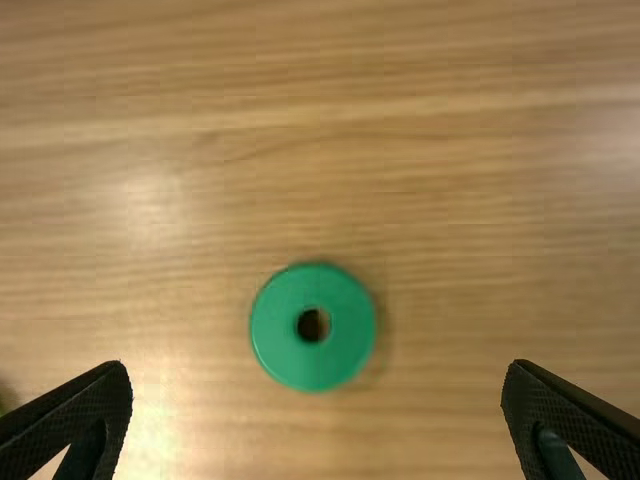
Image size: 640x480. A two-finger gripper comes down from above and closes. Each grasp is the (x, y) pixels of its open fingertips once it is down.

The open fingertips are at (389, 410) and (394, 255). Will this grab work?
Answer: No

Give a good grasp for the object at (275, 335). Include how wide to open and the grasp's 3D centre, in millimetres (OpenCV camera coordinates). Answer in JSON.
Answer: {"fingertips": [[284, 249], [345, 405]], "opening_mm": 79, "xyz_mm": [0, 40, 186]}

